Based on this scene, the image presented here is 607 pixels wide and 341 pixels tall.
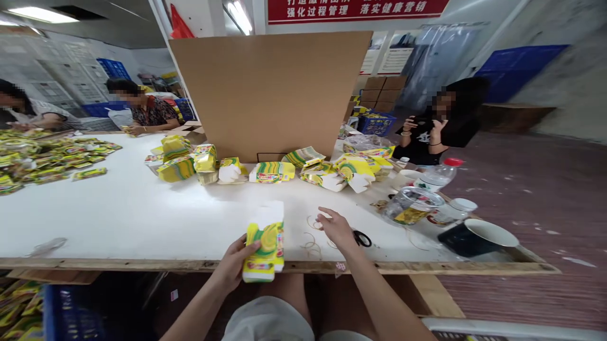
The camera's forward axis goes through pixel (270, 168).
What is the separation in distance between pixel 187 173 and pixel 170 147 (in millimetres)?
181

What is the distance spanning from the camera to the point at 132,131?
3.943 feet

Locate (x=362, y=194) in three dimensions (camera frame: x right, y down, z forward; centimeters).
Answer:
(35.1, 13.4, 56.4)

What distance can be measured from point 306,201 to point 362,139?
0.599 m

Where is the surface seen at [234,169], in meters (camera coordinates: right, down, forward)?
(-0.153, 0.005, 0.617)

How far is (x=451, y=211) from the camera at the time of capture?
1.288ft

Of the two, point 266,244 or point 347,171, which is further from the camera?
point 347,171

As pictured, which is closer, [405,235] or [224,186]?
[405,235]

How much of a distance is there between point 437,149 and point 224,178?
1.457 m

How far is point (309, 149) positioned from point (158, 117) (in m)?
1.502

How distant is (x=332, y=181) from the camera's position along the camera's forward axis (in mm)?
580

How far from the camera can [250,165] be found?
0.757 m

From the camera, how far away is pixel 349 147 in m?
0.816

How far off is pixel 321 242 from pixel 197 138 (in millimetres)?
1076

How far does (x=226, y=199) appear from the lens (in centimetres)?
56.6

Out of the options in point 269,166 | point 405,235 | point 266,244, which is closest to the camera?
point 266,244

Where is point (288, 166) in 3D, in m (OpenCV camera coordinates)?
(0.075, -0.012, 0.651)

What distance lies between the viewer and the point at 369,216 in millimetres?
474

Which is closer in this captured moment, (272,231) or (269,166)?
(272,231)

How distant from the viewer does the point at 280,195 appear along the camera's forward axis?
1.855 ft

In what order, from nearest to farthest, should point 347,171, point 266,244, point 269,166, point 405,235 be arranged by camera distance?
point 266,244
point 405,235
point 347,171
point 269,166

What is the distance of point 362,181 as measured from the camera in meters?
0.527

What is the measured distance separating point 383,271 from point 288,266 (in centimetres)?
20.5
